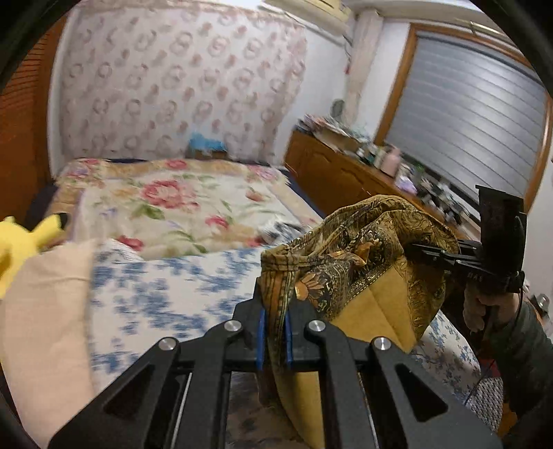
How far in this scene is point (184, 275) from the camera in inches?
9.93

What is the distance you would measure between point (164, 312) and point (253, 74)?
1.981m

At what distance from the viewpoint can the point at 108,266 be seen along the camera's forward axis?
0.699 feet

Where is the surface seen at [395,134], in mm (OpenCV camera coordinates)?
(1078, -830, 1517)

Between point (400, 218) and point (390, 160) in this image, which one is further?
point (390, 160)

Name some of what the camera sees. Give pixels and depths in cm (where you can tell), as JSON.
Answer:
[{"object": "cluttered wooden dresser", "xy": [352, 172], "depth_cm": 144.9}, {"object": "yellow plush toy", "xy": [24, 241]}, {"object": "pale pillow", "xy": [41, 327]}, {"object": "small mustard-and-brown paisley garment", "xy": [360, 262], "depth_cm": 18.0}, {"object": "blue-and-white floral sheet", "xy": [165, 293], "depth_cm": 22.1}, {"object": "red-flowered quilt", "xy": [180, 203], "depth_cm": 83.5}]

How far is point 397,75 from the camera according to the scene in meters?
1.260

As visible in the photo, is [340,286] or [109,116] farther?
[109,116]

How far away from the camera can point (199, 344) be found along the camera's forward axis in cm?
6.8

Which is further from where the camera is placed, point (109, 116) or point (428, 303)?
point (109, 116)

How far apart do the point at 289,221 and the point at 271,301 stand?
893 mm

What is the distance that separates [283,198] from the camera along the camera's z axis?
3.826 feet

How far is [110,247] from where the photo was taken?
49.0 cm

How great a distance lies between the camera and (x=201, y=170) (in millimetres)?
1128

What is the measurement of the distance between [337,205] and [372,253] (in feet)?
4.844

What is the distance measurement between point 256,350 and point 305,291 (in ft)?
0.229

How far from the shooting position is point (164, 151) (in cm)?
161.1

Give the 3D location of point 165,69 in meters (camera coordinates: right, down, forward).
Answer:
(-0.874, -1.269, 1.163)
